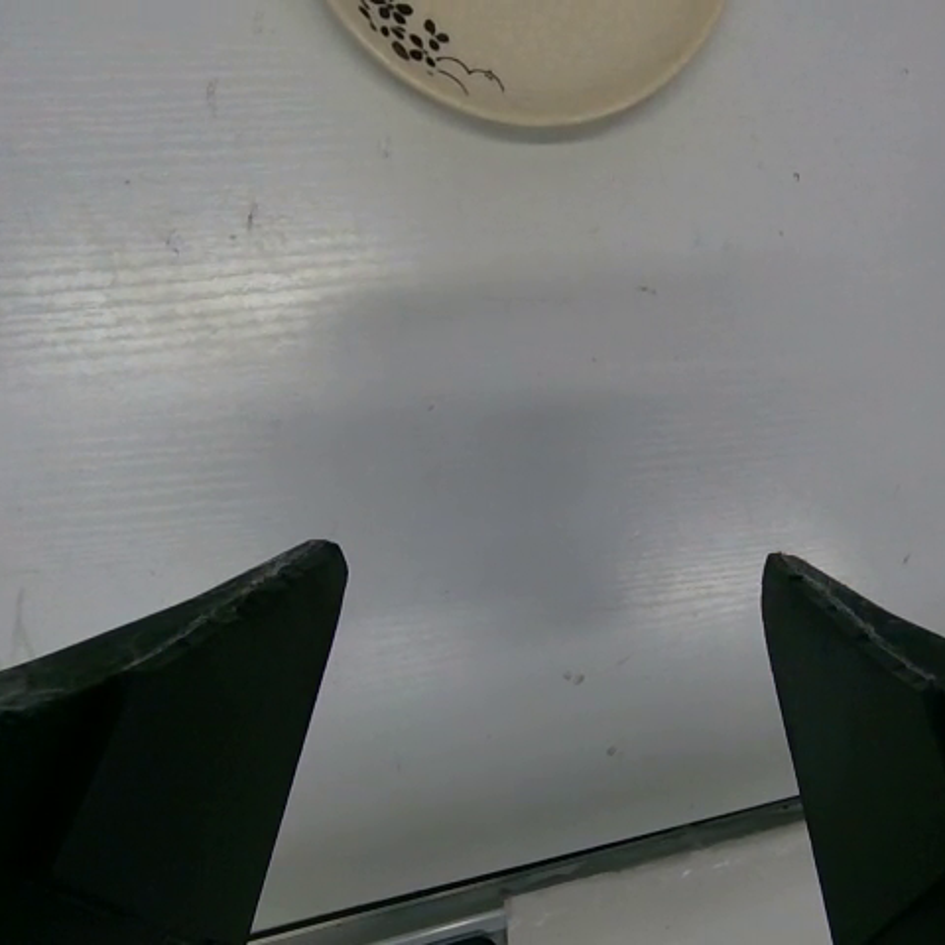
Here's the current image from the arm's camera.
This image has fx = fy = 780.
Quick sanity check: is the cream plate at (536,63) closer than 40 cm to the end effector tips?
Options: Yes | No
Yes

